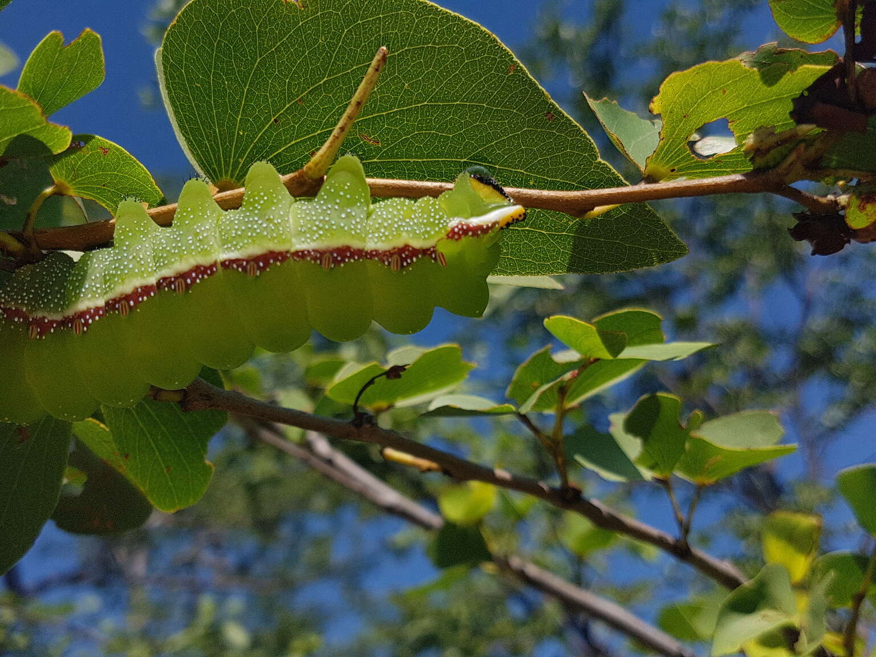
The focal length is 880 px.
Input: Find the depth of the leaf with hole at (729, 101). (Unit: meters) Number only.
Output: 0.116
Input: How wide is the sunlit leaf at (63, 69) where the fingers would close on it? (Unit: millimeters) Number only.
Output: 9
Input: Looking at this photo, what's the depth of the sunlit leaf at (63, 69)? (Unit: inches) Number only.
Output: 4.7
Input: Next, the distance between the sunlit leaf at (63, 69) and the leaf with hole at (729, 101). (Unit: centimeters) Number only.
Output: 8.9
